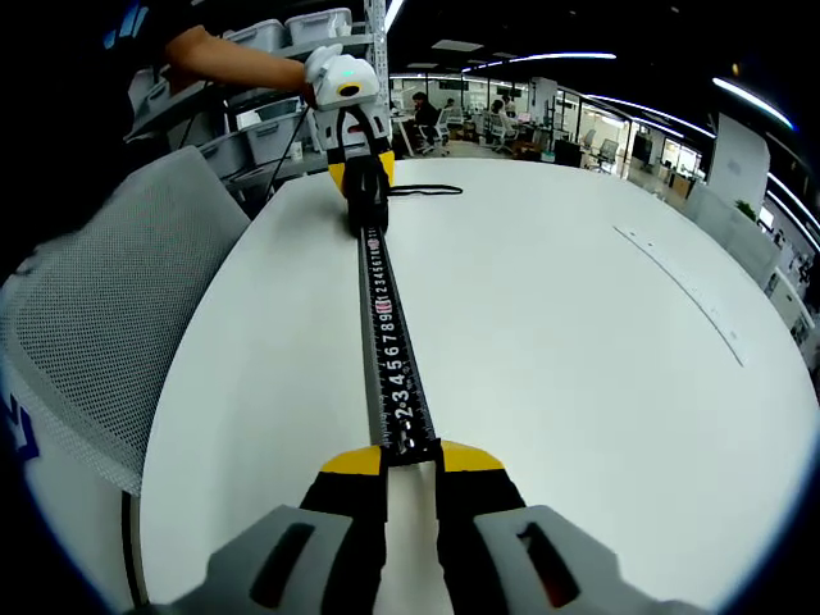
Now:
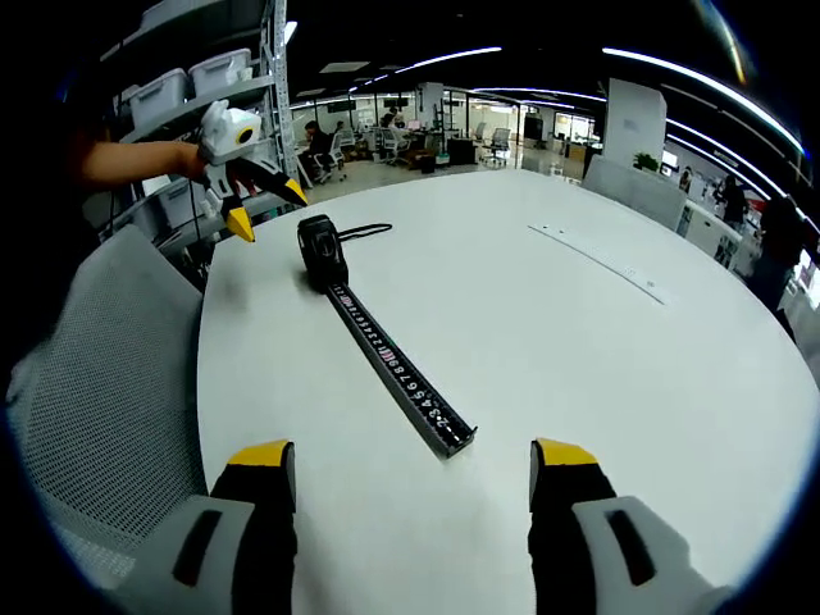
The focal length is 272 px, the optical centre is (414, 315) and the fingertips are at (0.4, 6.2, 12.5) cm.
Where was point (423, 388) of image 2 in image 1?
[403, 358]
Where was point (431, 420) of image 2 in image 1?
[389, 404]
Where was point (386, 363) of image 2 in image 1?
[376, 316]
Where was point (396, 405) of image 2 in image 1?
[362, 370]
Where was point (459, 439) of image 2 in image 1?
[413, 446]
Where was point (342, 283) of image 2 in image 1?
[379, 228]
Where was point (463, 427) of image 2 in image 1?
[427, 430]
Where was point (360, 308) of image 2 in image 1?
[383, 252]
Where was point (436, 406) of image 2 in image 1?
[407, 388]
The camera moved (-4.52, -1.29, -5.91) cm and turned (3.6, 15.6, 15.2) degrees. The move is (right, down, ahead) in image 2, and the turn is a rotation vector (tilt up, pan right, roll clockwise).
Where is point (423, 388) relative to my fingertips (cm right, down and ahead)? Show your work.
Same point in image 1: (403, 358)
Lens distortion: small
With the camera's turn undone = (403, 358) rotated by (-3.6, -15.6, -15.2) degrees = (341, 390)
Parallax in x = 341 − 423 = -82 px
Pixels from centre = 341 − 414 = -73 px
Depth = (focal length × move right − pixels from centre × move ahead) / parallax = (272 × (-4.52) − (-73) × (-5.91)) / (-82) = (-1229.44 − 431.43) / (-82) = -1660.87 / (-82) = 20.3 cm
Right of the camera ≈ 0.7 cm
Down from the camera ≈ 5.6 cm
From the fingertips = (right, down, depth) − fingertips = (0.7, 5.6, 20.3) − (0.4, 6.2, 12.5) = (0.3, -0.6, 7.8) cm
Would the fingertips close on that exact spot? no
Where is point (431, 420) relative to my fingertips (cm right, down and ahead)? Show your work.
Same point in image 1: (389, 404)
Lens distortion: small
With the camera's turn undone = (389, 404) rotated by (-3.6, -15.6, -15.2) degrees = (339, 443)
Parallax in x = 339 − 431 = -92 px
Pixels from centre = 339 − 414 = -75 px
Depth = (focal length × move right − pixels from centre × move ahead) / parallax = (272 × (-4.52) − (-75) × (-5.91)) / (-92) = (-1229.44 − 443.25) / (-92) = -1672.69 / (-92) = 18.2 cm
Right of the camera ≈ 1.2 cm
Down from the camera ≈ 7.5 cm
From the fingertips = (right, down, depth) − fingertips = (1.2, 7.5, 18.2) − (0.4, 6.2, 12.5) = (0.8, 1.3, 5.7) cm
Would the fingertips close on that exact spot? no
